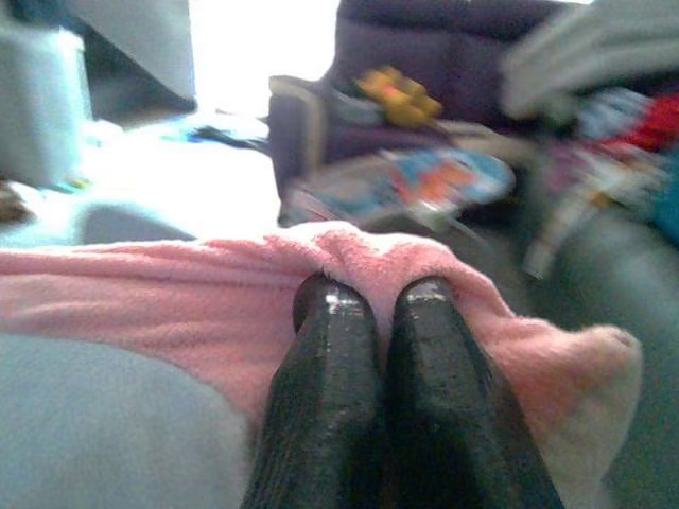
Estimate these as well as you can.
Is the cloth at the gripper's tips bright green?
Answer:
No, the cloth at the gripper's tips is pink.
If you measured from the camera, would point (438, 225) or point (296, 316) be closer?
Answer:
Point (296, 316).
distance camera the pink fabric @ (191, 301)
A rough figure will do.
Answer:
11 centimetres.
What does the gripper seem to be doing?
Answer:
It seems to be holding or picking up a piece of soft cloth.
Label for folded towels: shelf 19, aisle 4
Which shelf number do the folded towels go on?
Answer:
The folded towels go on shelf 19.
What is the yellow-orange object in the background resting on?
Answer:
It is resting on the dark purple seat.
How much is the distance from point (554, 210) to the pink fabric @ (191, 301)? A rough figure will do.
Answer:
107 centimetres.
